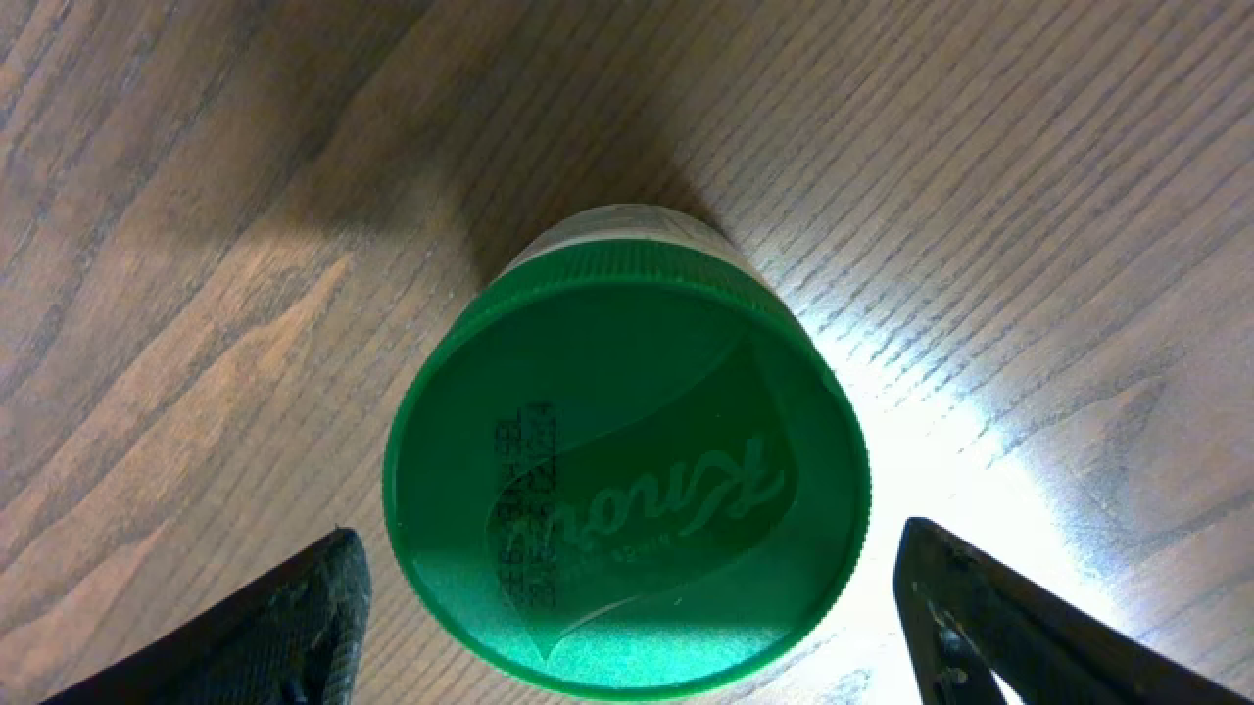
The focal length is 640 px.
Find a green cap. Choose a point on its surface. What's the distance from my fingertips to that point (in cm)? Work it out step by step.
Where the fingertips would meet: pixel (619, 582), depth: about 9.5 cm
Green cap: pixel (629, 478), depth: about 8.6 cm
Ahead = object depth - fingertip depth = 8.6 - 9.5 = -0.9 cm
Right of the fingertips: about 0.1 cm
Down from the fingertips: about -1.7 cm
Straight-line distance = sqrt(ahead^2 + right^2 + down^2) = sqrt((-0.9)^2 + 0.1^2 + (-1.7)^2) = 1.9 cm
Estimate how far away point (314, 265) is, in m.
0.162
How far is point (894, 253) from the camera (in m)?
0.157
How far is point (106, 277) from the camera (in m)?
0.164
